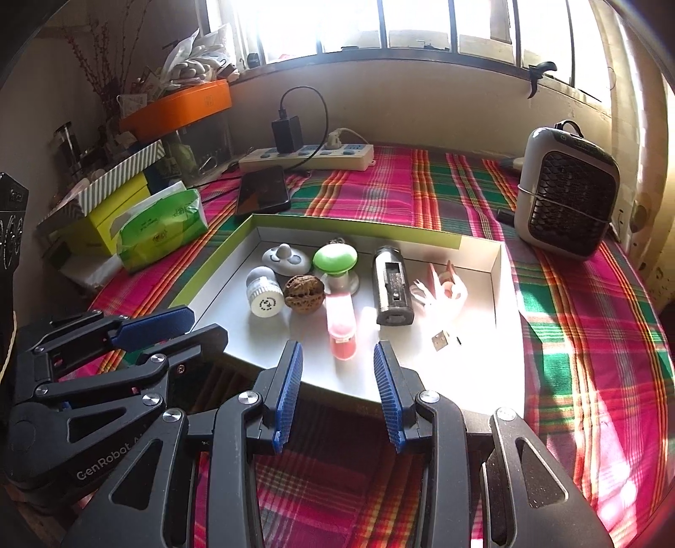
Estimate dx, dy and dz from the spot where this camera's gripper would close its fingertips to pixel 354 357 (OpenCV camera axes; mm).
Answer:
(12, 14, 41)

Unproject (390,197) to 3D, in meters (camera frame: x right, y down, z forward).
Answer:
(0.069, -0.109, 0.313)

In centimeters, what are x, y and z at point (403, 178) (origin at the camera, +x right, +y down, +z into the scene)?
(10.4, -15.7, 36.1)

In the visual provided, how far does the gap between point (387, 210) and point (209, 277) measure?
0.680ft

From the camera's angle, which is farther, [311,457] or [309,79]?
[309,79]

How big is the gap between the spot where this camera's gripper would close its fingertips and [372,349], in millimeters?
51

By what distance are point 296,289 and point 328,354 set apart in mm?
51

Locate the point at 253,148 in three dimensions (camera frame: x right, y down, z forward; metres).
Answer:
(-0.209, -0.344, 0.576)

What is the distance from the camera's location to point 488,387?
0.456 ft

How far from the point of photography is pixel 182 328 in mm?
146

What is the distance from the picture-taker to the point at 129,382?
0.238ft

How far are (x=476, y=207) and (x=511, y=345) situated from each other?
22.2 centimetres

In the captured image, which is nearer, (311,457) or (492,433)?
(492,433)

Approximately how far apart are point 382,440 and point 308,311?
10.6 cm

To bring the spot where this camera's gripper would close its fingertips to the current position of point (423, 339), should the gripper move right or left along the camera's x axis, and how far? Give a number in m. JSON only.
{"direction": "right", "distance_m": 0.061}

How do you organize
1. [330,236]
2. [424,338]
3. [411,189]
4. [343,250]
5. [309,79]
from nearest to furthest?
1. [424,338]
2. [343,250]
3. [330,236]
4. [411,189]
5. [309,79]

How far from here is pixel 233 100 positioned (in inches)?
19.22

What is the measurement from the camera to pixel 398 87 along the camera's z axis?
1.316 feet

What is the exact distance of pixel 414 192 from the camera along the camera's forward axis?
0.33 meters

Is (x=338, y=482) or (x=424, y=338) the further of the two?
(x=424, y=338)

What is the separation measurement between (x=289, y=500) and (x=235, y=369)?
0.09 m

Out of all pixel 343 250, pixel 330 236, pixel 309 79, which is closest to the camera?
pixel 343 250

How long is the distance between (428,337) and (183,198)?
33.2 centimetres

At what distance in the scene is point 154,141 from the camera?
39.4 centimetres

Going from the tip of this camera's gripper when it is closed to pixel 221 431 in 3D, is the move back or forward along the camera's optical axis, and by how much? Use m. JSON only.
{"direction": "back", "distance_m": 0.067}

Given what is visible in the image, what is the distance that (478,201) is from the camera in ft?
0.99

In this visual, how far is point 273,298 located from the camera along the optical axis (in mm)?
191
